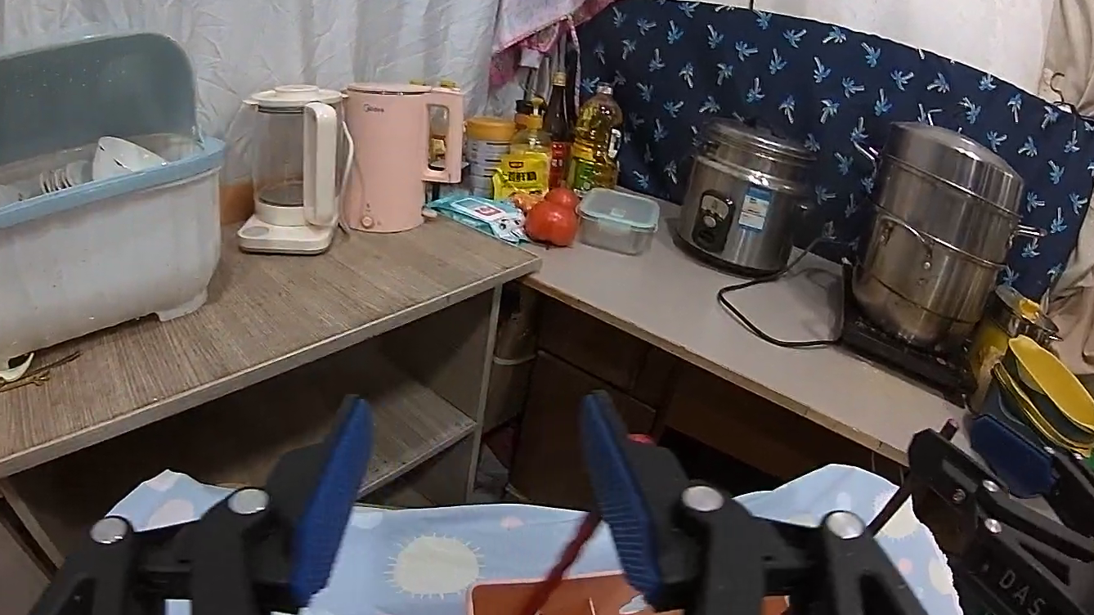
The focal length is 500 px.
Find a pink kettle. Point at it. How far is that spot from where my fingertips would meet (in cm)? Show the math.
Where the fingertips would meet: pixel (473, 402), depth ≈ 13.1 cm
Pink kettle: pixel (407, 129), depth ≈ 75.1 cm
Ahead = object depth - fingertip depth = 75.1 - 13.1 = 62.0 cm
Right of the fingertips ≈ -10.2 cm
Down from the fingertips ≈ -25.2 cm
Straight-line distance = √(ahead² + right² + down²) = √(62.0² + (-10.2)² + (-25.2)²) = 67.7 cm
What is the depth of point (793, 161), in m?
0.752
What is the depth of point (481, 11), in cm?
101.9
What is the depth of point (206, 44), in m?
0.629
